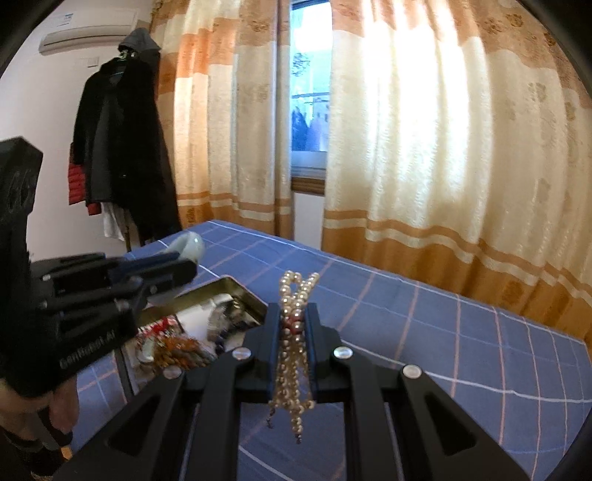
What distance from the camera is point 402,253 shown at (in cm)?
67.8

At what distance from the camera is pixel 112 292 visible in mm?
90

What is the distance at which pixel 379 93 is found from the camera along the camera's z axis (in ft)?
1.67

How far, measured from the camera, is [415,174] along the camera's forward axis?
1.858ft

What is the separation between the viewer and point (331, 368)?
2.83 inches

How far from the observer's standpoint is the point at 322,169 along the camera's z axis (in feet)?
2.97

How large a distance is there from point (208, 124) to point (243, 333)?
0.99 metres

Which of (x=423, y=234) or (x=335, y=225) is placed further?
(x=335, y=225)

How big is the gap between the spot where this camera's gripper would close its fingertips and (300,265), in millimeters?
317

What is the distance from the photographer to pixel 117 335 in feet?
0.25

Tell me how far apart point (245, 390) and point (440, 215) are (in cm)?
77.4

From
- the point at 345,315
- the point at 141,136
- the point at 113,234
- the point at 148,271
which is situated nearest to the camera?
the point at 148,271

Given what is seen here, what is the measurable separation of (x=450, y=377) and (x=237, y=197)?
2.997 ft

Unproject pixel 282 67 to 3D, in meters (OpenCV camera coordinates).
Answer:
(-0.022, -0.717, 0.658)

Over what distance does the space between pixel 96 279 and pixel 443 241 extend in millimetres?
844

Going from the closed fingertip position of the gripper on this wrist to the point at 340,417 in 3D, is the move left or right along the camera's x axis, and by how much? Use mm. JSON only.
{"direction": "right", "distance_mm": 51}

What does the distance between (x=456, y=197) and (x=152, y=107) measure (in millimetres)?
1300

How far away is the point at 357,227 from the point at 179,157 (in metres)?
0.95

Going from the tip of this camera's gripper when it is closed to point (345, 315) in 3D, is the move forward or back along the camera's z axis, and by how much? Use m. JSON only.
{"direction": "forward", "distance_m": 0.192}

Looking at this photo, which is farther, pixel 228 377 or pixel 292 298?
pixel 292 298

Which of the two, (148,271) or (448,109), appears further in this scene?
(448,109)

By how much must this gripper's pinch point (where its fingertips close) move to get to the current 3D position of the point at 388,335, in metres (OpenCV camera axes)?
(0.138, 0.078, 0.150)

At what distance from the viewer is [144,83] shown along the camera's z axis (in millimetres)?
678

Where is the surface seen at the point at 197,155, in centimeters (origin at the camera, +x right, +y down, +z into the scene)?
(-46.3, -49.7, 101.3)

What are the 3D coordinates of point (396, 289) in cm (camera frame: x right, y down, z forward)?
(19.1, 6.4, 36.7)

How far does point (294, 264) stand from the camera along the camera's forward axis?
1.472 ft

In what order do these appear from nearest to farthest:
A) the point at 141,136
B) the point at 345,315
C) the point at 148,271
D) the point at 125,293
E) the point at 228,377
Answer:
the point at 228,377, the point at 125,293, the point at 148,271, the point at 345,315, the point at 141,136
